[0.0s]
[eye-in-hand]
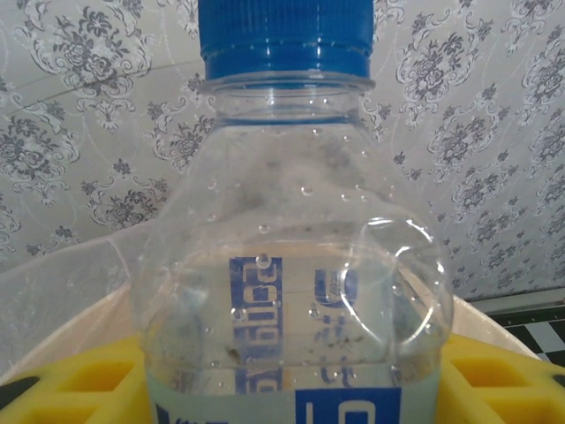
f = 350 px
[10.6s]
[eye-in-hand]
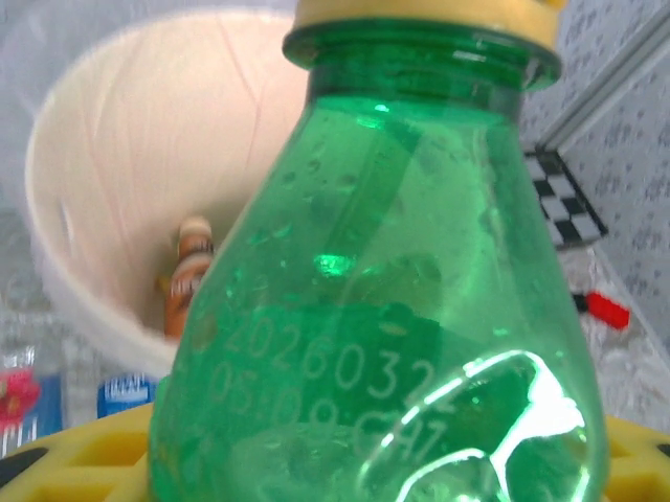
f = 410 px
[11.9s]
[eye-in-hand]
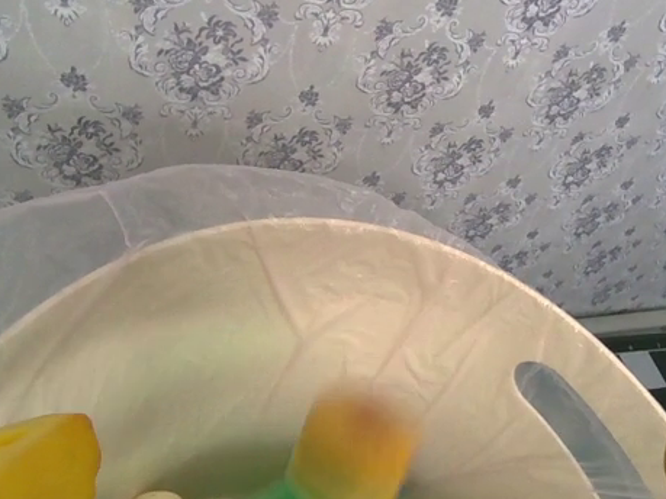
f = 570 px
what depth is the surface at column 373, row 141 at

The surface at column 373, row 141 sits about 35.2 centimetres away.

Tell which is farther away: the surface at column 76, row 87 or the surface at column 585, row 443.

It would be the surface at column 76, row 87.

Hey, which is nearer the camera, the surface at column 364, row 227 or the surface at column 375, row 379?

Should be the surface at column 364, row 227.

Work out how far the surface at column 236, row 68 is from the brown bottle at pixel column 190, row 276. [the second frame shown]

Roughly 18.7 centimetres.

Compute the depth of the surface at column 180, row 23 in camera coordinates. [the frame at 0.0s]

About 19.9 centimetres.

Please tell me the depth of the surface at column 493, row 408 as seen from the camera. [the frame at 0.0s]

It's roughly 5.5 centimetres from the lens.

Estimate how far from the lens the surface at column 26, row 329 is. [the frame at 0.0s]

The depth is 13.4 centimetres.

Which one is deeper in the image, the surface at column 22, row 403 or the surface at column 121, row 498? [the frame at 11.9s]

I think the surface at column 121, row 498.

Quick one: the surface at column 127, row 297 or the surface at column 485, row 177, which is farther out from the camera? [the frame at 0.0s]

I'd go with the surface at column 485, row 177.

